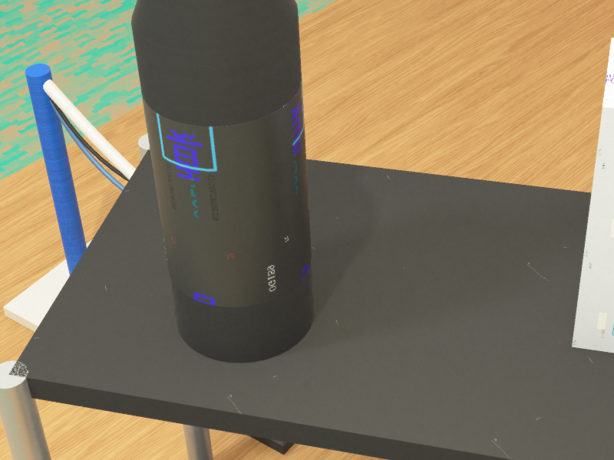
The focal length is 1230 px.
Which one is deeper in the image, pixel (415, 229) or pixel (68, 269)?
pixel (68, 269)
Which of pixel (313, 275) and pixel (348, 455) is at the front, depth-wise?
pixel (313, 275)
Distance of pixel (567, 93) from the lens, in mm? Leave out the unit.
1442
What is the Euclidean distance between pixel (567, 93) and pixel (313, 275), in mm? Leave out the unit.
825
